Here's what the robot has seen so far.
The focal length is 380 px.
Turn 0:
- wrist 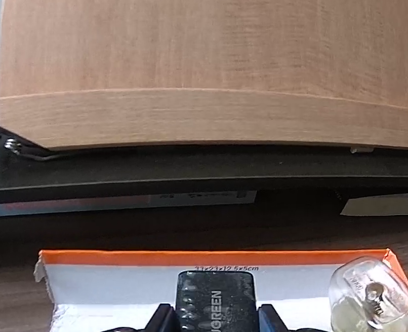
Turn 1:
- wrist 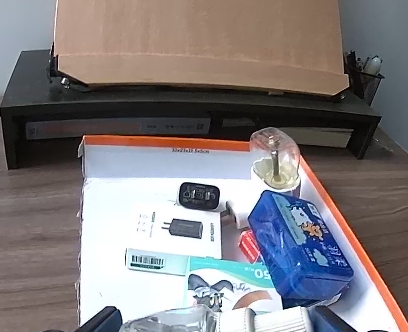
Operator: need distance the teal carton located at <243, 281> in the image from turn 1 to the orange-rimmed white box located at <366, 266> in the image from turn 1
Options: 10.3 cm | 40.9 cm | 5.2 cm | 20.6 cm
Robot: 10.3 cm
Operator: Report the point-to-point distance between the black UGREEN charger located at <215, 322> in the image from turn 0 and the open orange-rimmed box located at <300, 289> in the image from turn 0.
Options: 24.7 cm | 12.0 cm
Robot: 12.0 cm
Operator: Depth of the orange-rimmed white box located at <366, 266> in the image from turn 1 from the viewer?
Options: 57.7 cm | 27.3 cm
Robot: 27.3 cm
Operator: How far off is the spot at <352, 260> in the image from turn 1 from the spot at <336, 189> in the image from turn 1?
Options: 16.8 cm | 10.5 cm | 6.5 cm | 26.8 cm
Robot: 16.8 cm
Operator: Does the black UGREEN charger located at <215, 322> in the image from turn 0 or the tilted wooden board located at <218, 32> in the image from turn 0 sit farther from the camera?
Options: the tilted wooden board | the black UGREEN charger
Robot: the tilted wooden board
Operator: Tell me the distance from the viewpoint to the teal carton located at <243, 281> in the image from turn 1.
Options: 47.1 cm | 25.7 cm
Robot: 25.7 cm
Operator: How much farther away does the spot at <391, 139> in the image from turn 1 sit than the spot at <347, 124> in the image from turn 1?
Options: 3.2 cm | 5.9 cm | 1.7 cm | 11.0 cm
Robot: 11.0 cm
